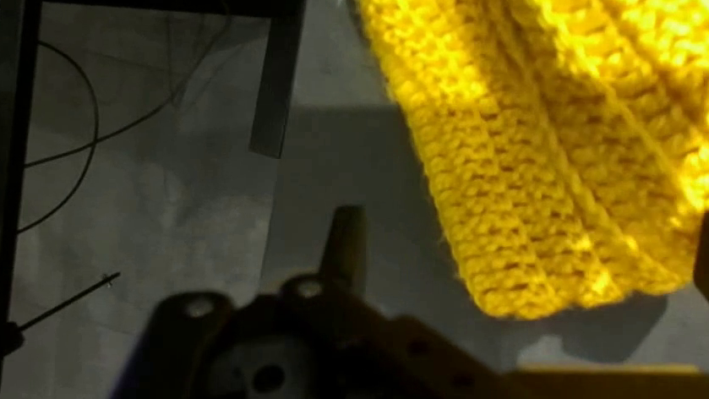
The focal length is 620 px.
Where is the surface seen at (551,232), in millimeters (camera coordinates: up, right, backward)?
(-10, 62, -191)

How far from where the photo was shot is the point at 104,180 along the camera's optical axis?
136.3cm

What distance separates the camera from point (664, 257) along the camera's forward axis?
17.4 centimetres

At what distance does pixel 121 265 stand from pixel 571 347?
51.02 inches

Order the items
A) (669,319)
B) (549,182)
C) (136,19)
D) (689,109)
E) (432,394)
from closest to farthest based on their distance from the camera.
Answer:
(432,394)
(689,109)
(549,182)
(669,319)
(136,19)

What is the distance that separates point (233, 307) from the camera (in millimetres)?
117

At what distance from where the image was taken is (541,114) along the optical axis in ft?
0.604

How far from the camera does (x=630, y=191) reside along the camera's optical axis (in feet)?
0.568

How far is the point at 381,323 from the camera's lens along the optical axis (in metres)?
0.099

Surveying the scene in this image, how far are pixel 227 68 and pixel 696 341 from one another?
3.616ft

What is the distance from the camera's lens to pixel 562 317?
0.772 feet

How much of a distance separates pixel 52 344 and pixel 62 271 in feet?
0.587

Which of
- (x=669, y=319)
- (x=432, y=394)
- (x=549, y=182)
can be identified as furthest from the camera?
(x=669, y=319)

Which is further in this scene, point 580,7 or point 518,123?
point 518,123

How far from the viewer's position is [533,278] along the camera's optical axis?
7.67 inches

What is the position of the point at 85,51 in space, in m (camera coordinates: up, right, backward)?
(0.300, -0.539, -1.306)

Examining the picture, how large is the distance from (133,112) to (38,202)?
0.309 metres

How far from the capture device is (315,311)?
0.111m

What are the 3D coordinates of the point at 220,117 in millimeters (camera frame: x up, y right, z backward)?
(161, -259, -1245)

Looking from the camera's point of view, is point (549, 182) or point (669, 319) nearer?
point (549, 182)

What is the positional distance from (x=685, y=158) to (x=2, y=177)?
39.2 centimetres

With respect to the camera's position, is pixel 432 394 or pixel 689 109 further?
pixel 689 109

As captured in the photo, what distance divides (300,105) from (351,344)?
0.537 feet
